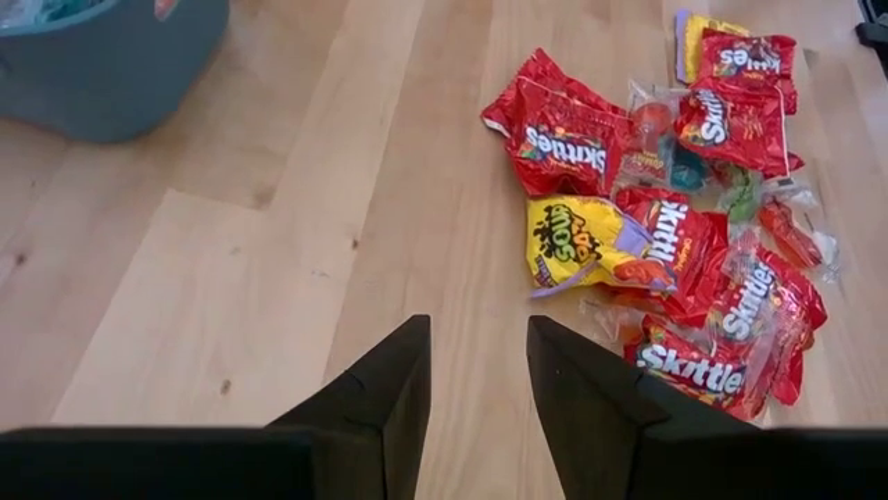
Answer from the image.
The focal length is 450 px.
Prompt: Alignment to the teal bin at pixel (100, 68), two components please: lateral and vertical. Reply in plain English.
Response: Before approaching the teal bin, the arm must first move 0.141m left and 0.064m up.

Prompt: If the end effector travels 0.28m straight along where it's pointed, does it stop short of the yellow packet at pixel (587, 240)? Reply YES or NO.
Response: NO

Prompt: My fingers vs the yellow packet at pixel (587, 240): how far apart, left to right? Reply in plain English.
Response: I need to move sideways to line up with the yellow packet at pixel (587, 240), and the move is 0.059m right.

